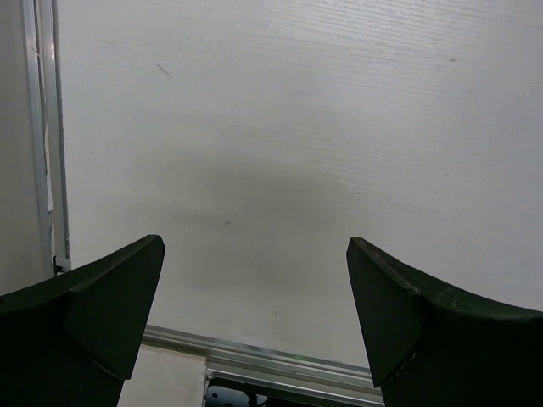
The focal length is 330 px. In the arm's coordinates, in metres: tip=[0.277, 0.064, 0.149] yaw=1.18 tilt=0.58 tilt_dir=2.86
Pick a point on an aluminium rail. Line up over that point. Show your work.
Aluminium rail: at (279, 360)
Spot straight below the gripper: (272, 176)
Gap right in the picture ~ 0.009 m
Gap up in the picture ~ -0.201 m
Picture right, in the arm's axes = (cos(yaw), sin(yaw)) = (cos(1.18), sin(1.18)) = (0.381, 0.925)
Picture up, in the arm's axes = (-sin(yaw), cos(yaw)) = (-0.925, 0.381)
Move = gap right * picture right + gap up * picture up = 0.009 * (0.381, 0.925) + (-0.201) * (-0.925, 0.381) = (0.189, -0.068) m
New position = tip + move = (0.277, 0.064) + (0.189, -0.068) = (0.466, -0.004) m
Distance to move = sqrt(0.189**2 + (-0.068)**2) = 0.201 m
Lined up already (within 0.02 m)? 0.201 >= 0.02, so no
